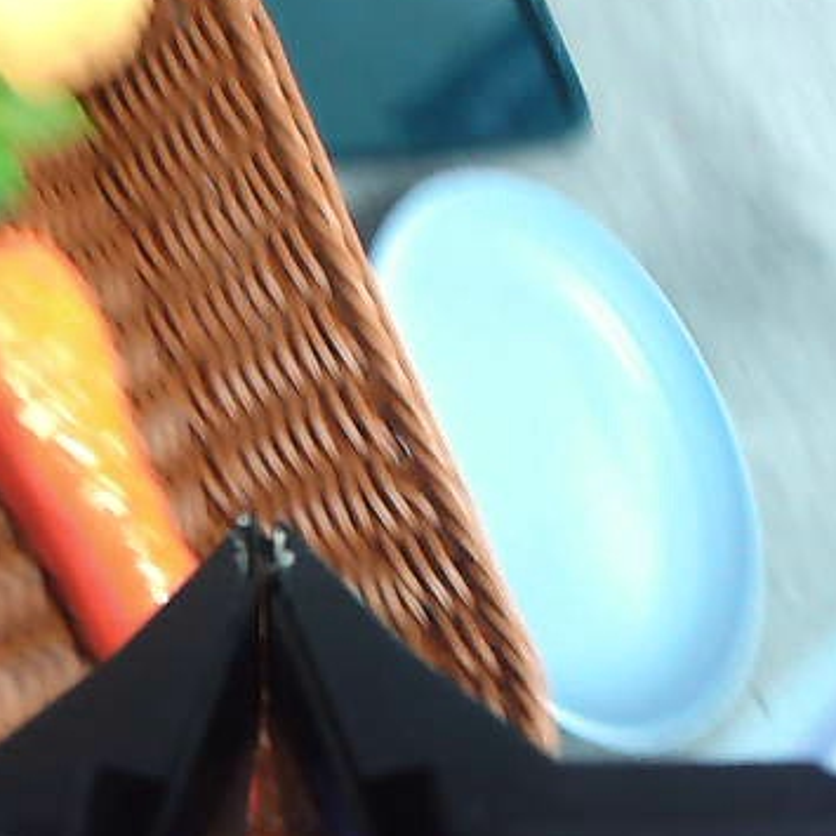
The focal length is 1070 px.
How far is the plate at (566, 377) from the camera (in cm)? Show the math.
True span: about 21.9 cm
Opposite edges: (480, 170), (708, 726)
Span in pixels = sqrt((708 - 480)^2 + (726 - 170)^2) = 601 px
Depth = focal length * true span / span in pixels = 1070 * 21.9 / 601 = 39.0 cm
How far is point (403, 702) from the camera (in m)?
0.087
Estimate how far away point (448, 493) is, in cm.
25.8
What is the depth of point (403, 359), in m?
0.268
